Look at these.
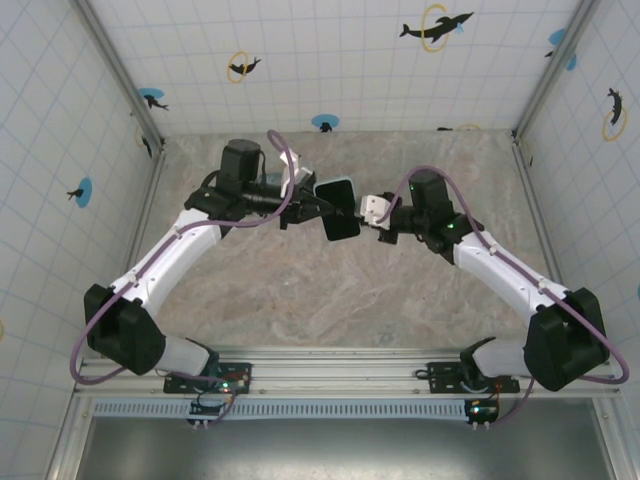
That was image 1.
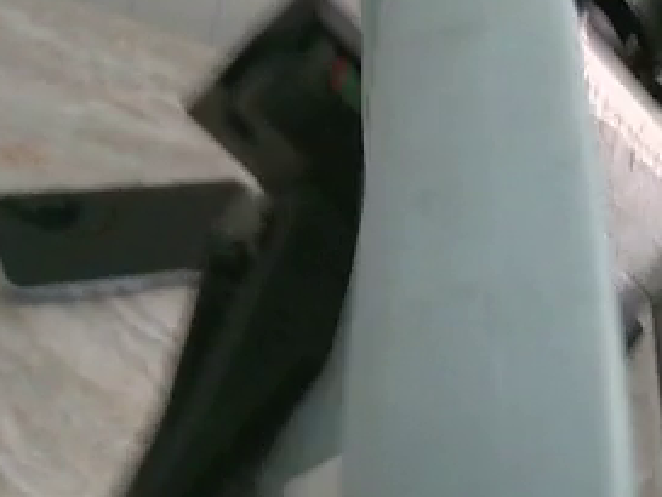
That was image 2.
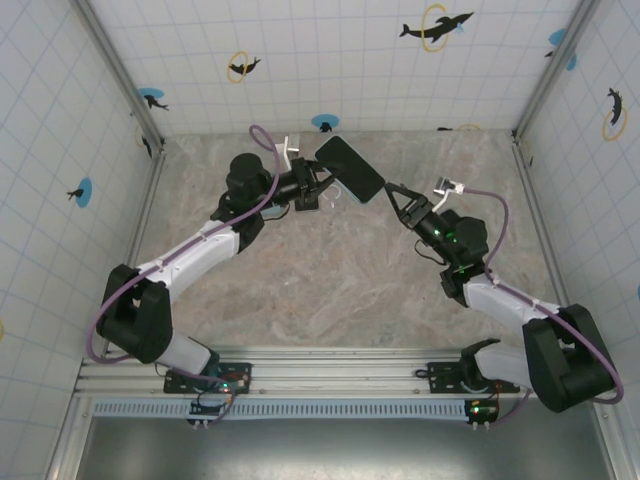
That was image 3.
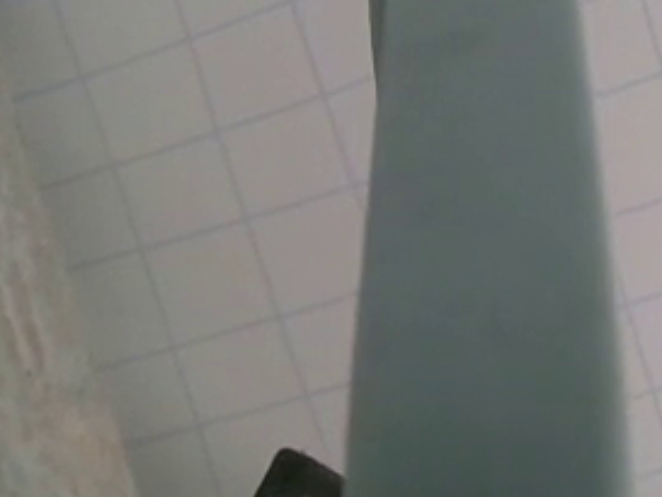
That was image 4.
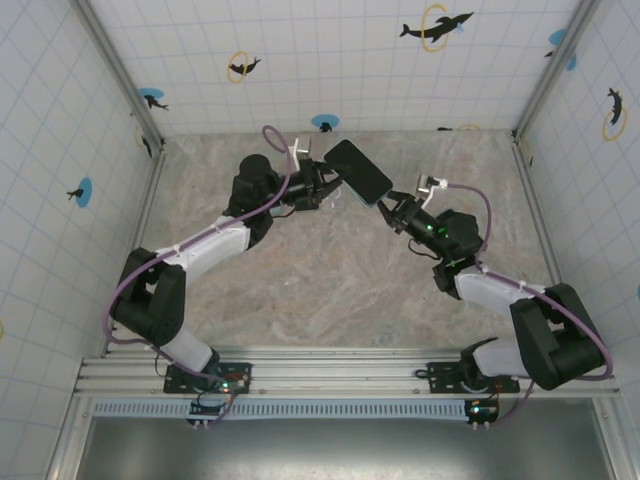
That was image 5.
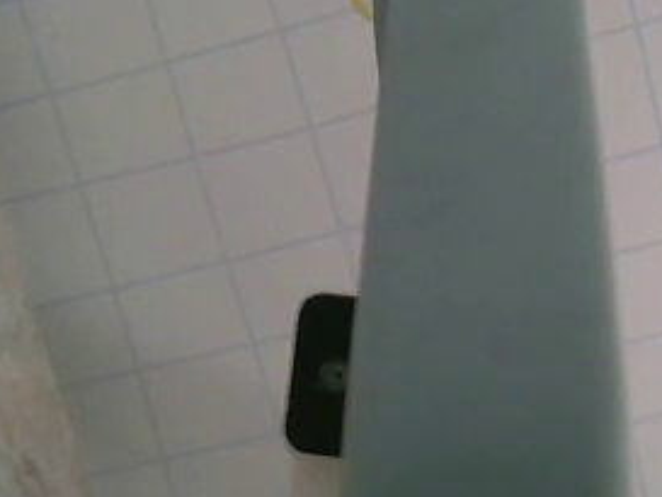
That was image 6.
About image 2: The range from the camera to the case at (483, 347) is 52 mm.
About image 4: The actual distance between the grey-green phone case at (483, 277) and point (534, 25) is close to 19 mm.
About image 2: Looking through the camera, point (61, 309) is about 499 mm away.
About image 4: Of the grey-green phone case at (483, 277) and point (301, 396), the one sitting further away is point (301, 396).
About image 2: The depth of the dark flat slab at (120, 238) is 529 mm.
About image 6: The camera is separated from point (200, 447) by 737 mm.
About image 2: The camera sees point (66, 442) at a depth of 445 mm.
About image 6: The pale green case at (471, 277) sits 51 mm from the camera.
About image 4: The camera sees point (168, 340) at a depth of 758 mm.
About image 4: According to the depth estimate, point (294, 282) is 731 mm from the camera.
